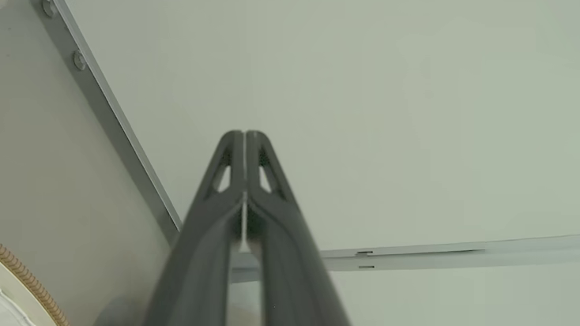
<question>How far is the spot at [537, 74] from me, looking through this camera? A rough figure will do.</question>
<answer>60 centimeters from the camera.</answer>
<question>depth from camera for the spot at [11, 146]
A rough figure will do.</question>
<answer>Somewhere near 54 centimeters.</answer>
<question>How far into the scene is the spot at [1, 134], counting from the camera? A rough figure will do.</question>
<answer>Roughly 52 centimeters.</answer>
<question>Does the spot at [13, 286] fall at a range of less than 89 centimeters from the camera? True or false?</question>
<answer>true</answer>
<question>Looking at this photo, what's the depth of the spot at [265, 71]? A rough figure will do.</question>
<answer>It's 63 centimeters away.</answer>
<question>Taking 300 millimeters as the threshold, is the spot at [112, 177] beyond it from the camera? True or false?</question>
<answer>true</answer>
